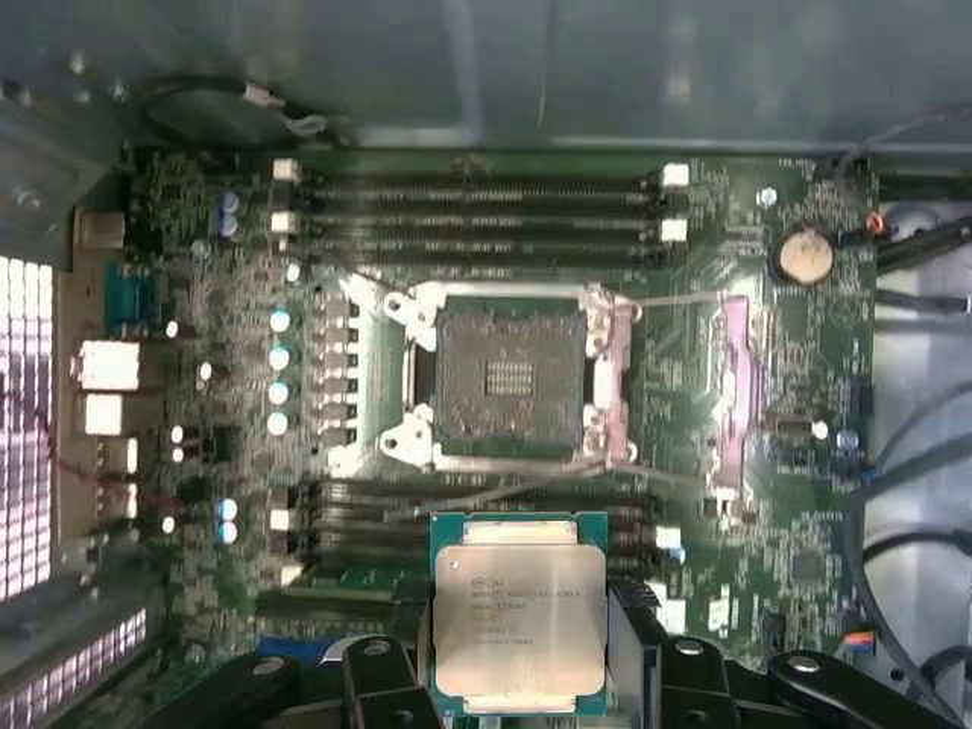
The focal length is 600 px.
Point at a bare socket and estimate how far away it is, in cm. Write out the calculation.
Pixel: (509, 372)
Endpoints: (436, 372), (583, 380)
Span in the image = sqrt((583 - 436)^2 + (380 - 372)^2) = 147 px
Actual span ≈ 5.9 cm
Distance from the camera = focal length * actual span / span in the image = 600 * 5.9 / 147 = 24.1 cm
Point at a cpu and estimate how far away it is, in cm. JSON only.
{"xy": [517, 623], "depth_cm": 14.4}
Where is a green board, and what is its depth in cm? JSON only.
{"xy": [199, 304], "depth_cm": 25.0}
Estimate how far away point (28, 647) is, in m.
0.190
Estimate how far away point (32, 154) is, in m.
0.174
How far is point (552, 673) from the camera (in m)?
0.145
